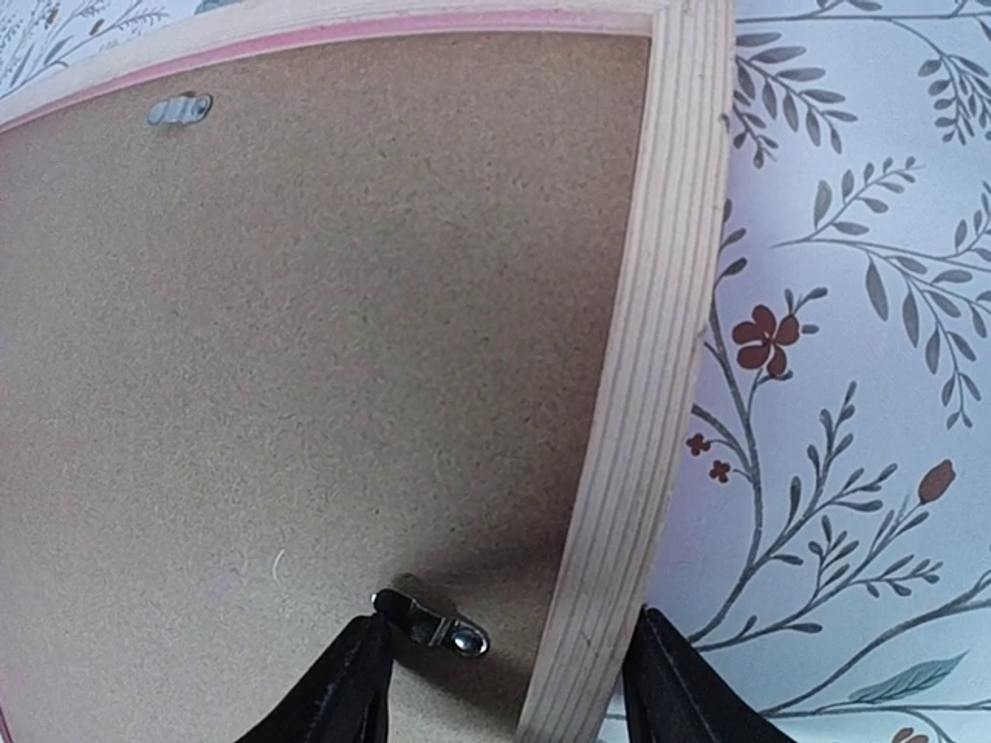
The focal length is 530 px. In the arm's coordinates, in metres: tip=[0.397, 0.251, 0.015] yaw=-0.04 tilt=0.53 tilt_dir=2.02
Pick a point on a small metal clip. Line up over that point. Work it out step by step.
Small metal clip: at (431, 630)
Going straight down, the gripper lands at: (510, 630)
Offset right in the picture: about -0.016 m
Offset up in the picture: about -0.001 m
Picture right, in the arm's axes = (cos(yaw), sin(yaw)) = (cos(-0.04), sin(-0.04)) = (0.999, -0.040)
Picture up, in the arm's axes = (-sin(yaw), cos(yaw)) = (0.040, 0.999)
Move = offset right * picture right + offset up * picture up = -0.016 * (0.999, -0.040) + (-0.001) * (0.040, 0.999) = (-0.016, 0.000) m
Target = tip + move = (0.397, 0.251) + (-0.016, 0.000) = (0.381, 0.251) m
Distance to move = sqrt((-0.016)^2 + 0.000^2) = 0.016 m
Lined up before the move (within 0.02 m)? 0.016 < 0.02, so yes
